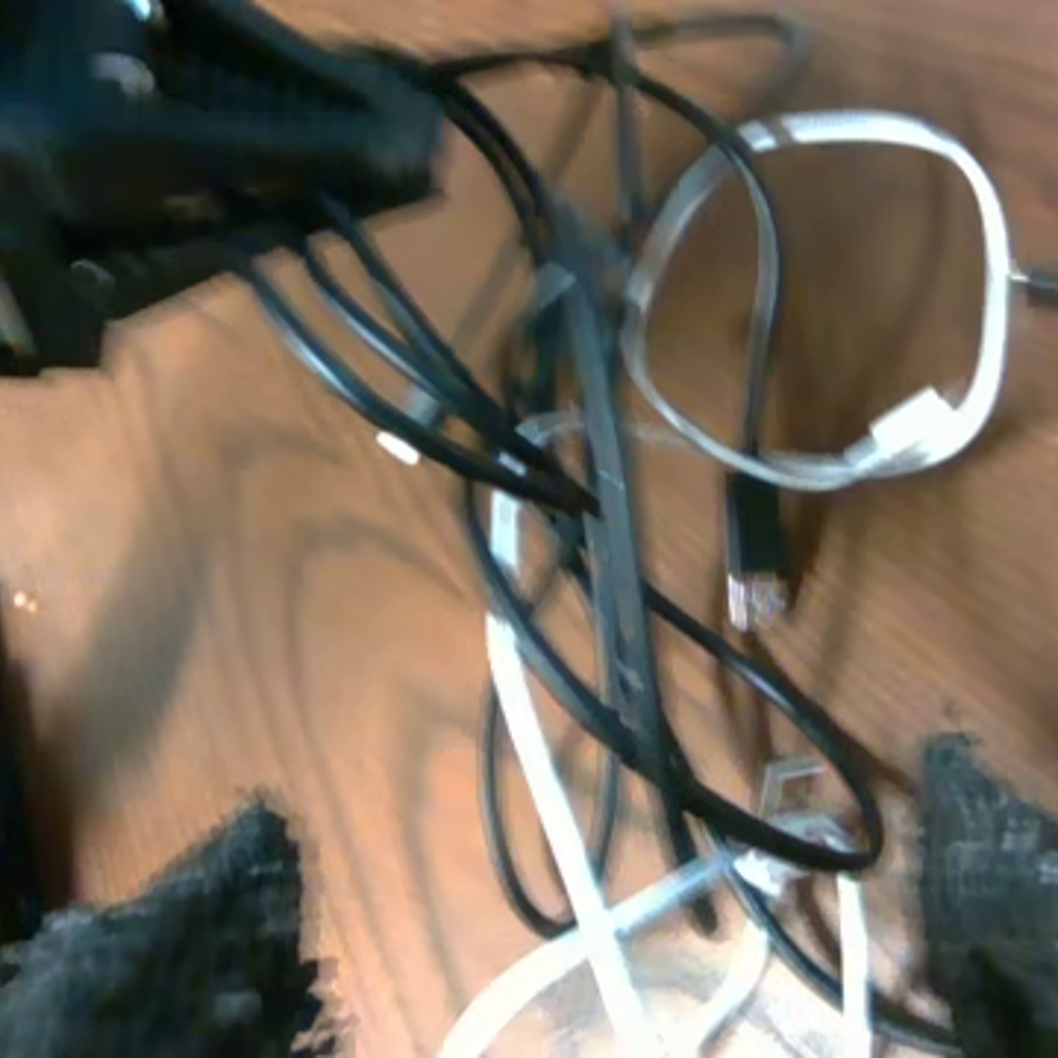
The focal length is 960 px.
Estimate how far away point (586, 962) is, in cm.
22.5
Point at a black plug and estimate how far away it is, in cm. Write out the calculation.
Pixel: (756, 530)
Edge pixels: (758, 480), (758, 630)
Span in pixels = 630 - 480 = 150 px
Physical span ≈ 3.8 cm
Distance = focal length × physical span / span in pixels = 960 × 3.8 / 150 = 24.3 cm
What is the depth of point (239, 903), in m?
0.08
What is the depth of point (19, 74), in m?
0.16
